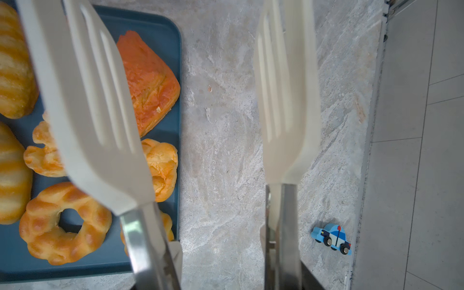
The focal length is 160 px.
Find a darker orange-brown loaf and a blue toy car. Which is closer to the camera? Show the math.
Darker orange-brown loaf: at (152, 81), depth ≈ 22.8 cm
Blue toy car: at (331, 235), depth ≈ 30.3 cm
Compare the depths: 22.8 < 30.3
Answer: darker orange-brown loaf
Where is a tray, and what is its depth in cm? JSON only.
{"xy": [89, 267], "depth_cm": 25.1}
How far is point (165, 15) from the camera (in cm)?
28.0
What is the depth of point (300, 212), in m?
0.314
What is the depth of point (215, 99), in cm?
29.1
